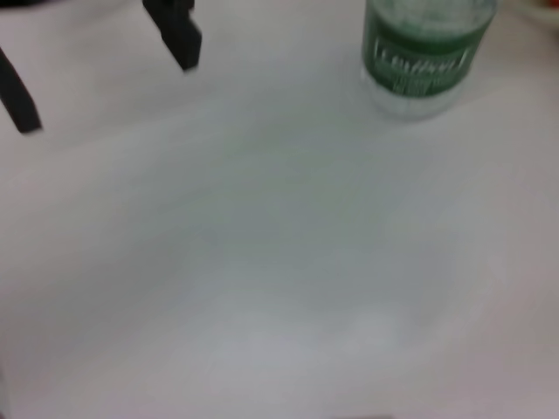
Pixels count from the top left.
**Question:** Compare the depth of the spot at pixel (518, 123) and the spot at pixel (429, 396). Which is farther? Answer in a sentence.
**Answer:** Given the spot at pixel (518, 123) and the spot at pixel (429, 396), the farther one from the lens is the spot at pixel (518, 123).

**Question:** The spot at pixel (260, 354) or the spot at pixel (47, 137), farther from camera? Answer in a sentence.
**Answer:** Given the spot at pixel (260, 354) and the spot at pixel (47, 137), the farther one from the lens is the spot at pixel (47, 137).

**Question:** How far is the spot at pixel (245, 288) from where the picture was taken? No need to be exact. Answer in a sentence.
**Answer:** The distance between the camera and the spot at pixel (245, 288) comes out to 286 mm.

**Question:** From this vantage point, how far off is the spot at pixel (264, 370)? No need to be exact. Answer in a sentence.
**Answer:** The distance between the camera and the spot at pixel (264, 370) comes out to 271 mm.

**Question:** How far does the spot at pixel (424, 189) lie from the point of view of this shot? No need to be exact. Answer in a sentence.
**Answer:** In this image, the depth of the spot at pixel (424, 189) is roughly 295 mm.

